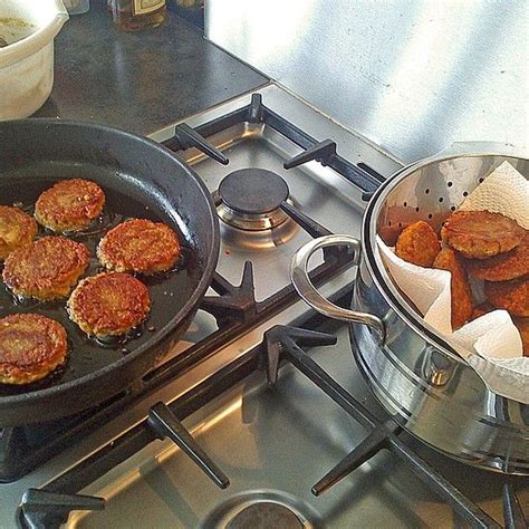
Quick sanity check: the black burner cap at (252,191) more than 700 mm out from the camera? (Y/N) Y
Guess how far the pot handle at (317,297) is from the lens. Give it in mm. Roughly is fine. 885 mm
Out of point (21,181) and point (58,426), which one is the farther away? point (21,181)
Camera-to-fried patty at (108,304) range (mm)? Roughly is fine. 975 mm
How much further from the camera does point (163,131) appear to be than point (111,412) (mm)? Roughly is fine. 295 mm
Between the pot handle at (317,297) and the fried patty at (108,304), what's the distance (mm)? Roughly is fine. 193 mm
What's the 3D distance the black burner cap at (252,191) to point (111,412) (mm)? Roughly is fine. 293 mm
